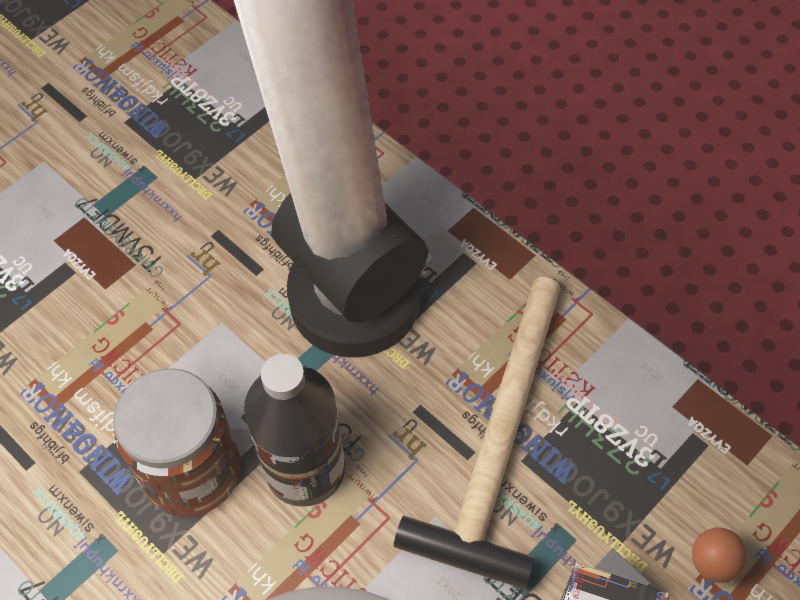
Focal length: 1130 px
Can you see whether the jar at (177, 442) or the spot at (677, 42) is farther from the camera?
the spot at (677, 42)
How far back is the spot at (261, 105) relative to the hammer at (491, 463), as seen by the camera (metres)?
0.222 m
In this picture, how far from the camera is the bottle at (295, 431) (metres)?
0.820 m
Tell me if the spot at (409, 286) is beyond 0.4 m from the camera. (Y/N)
Y
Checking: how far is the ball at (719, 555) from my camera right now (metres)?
0.871 m
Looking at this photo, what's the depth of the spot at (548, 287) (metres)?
1.009 m
